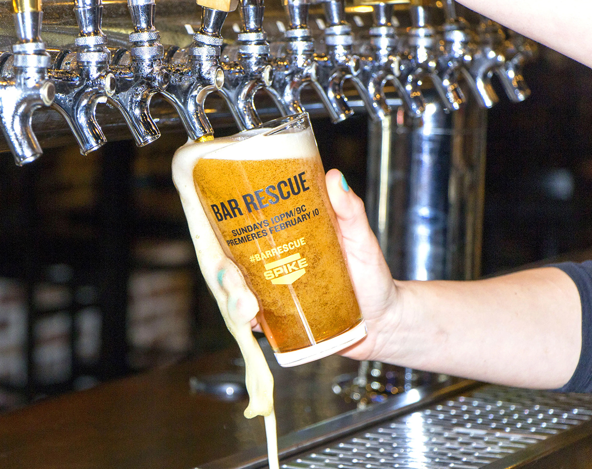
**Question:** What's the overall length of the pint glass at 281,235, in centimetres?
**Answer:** 14.6

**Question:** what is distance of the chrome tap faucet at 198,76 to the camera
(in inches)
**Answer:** 28.7

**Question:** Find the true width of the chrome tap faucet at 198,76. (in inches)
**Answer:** 1.4

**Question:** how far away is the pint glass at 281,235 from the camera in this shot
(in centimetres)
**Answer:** 68.6

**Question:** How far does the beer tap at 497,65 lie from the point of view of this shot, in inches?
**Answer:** 39.8

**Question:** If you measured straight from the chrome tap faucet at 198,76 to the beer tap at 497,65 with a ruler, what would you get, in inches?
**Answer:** 14.7

